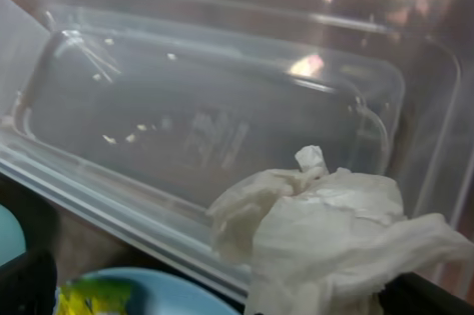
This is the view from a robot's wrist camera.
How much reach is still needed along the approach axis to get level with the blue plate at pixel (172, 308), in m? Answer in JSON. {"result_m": 0.073}
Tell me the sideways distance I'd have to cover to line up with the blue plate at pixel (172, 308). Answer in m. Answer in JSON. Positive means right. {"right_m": -0.012}
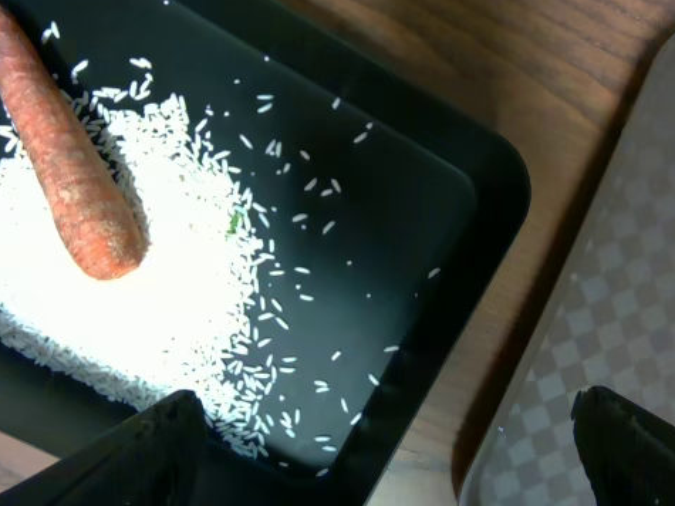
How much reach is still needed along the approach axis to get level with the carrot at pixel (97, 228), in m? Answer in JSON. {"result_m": 0.091}
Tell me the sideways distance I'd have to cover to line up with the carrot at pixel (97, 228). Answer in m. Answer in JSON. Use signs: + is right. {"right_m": -0.111}
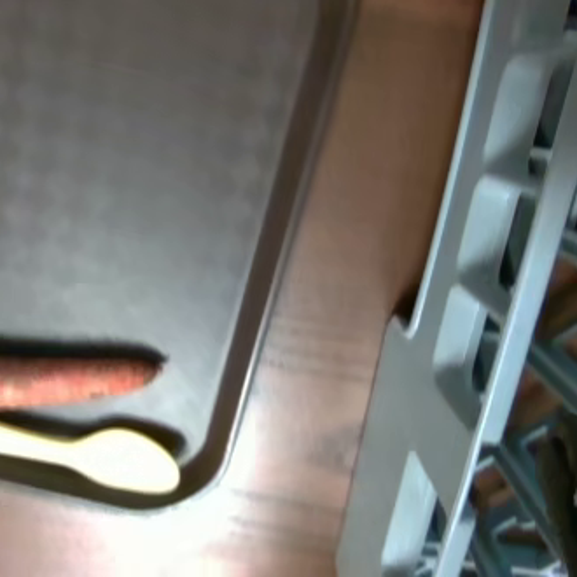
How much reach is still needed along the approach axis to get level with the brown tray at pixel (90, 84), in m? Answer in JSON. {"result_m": 0.183}
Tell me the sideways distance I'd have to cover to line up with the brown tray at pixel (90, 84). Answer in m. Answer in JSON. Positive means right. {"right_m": -0.071}
